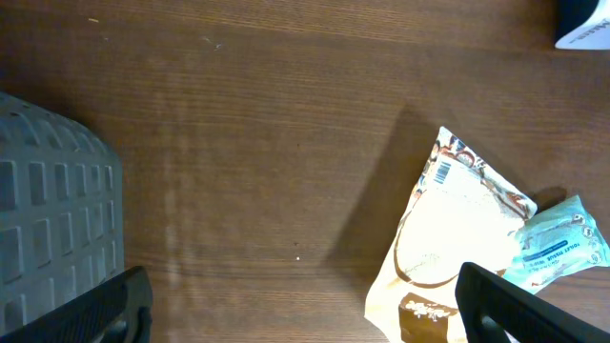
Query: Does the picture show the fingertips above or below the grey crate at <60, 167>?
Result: below
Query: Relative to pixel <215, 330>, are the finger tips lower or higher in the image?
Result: higher
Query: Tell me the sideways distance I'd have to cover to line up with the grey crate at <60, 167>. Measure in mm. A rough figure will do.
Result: 171 mm to the left
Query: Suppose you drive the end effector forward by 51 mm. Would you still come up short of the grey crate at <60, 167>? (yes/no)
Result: yes
